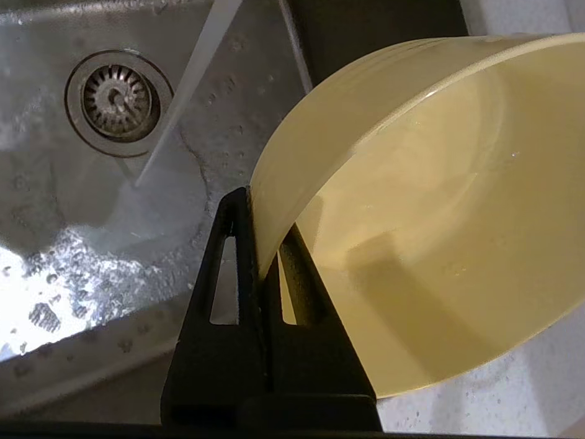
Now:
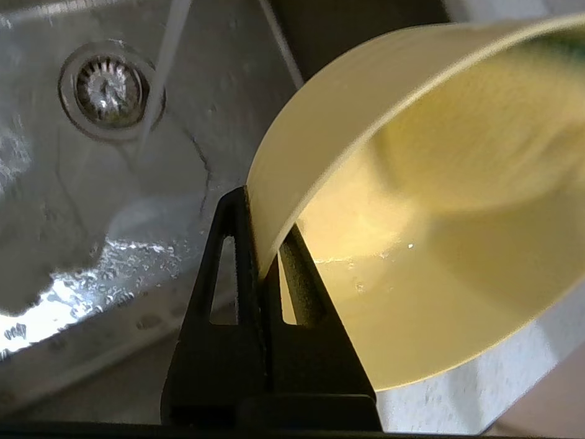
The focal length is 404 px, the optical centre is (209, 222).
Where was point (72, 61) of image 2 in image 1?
[83, 67]
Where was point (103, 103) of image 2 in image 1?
[110, 113]
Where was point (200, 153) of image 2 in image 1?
[204, 175]
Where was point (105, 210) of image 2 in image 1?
[101, 226]
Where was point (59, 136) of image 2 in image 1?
[60, 145]
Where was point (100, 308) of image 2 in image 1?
[86, 327]
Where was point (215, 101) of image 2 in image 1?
[226, 122]
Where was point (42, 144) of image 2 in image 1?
[42, 152]
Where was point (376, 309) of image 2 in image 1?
out of view
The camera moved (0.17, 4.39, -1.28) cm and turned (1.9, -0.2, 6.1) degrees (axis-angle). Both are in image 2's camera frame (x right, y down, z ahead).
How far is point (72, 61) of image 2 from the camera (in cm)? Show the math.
Same point in image 1: (83, 67)
Lens distortion: small
With the camera's turn undone = (83, 67) rotated by (-1.9, 0.2, -6.1) degrees = (71, 96)
Parallax in y = 96 - 61 = 35 px
Pixels from centre = 96 - 222 = -126 px
Depth = (focal length × move down - pixels from centre × move ahead) / parallax = (404 × 4.39 - (-126) × (-1.28)) / 35 = (1773.56 - 161.28) / 35 = 1612.28 / 35 = 46.1 cm
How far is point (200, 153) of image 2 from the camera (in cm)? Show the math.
Same point in image 1: (204, 175)
Lens distortion: small
With the camera's turn undone = (204, 175) rotated by (-1.9, 0.2, -6.1) degrees = (201, 189)
Parallax in y = 189 - 153 = 36 px
Pixels from centre = 189 - 222 = -33 px
Depth = (focal length × move down - pixels from centre × move ahead) / parallax = (404 × 4.39 - (-33) × (-1.28)) / 36 = (1773.56 - 42.24) / 36 = 1731.32 / 36 = 48.1 cm
